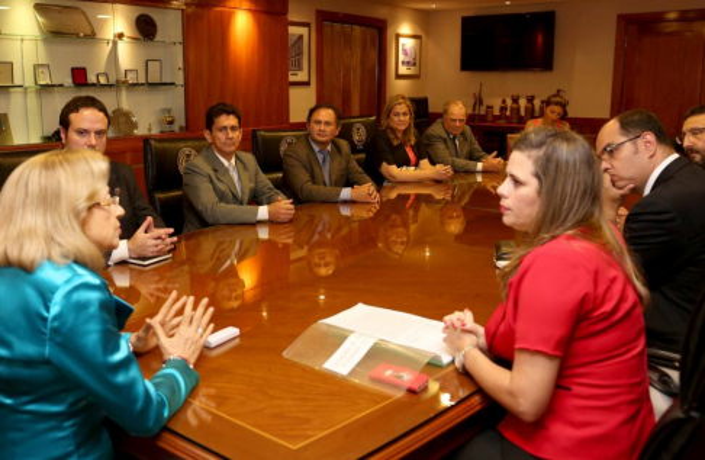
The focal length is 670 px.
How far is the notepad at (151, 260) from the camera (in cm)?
231.1
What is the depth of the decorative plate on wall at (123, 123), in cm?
562.5
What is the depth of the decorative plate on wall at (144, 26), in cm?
573.4
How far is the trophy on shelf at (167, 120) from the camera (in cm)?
599.6
